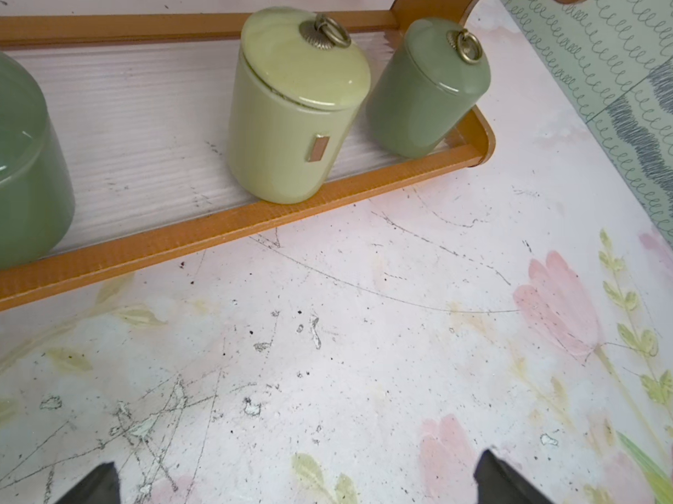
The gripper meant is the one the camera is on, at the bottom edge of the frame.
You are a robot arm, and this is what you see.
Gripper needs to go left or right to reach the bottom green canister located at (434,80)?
right

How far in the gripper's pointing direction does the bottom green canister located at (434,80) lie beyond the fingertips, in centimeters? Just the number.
23.6

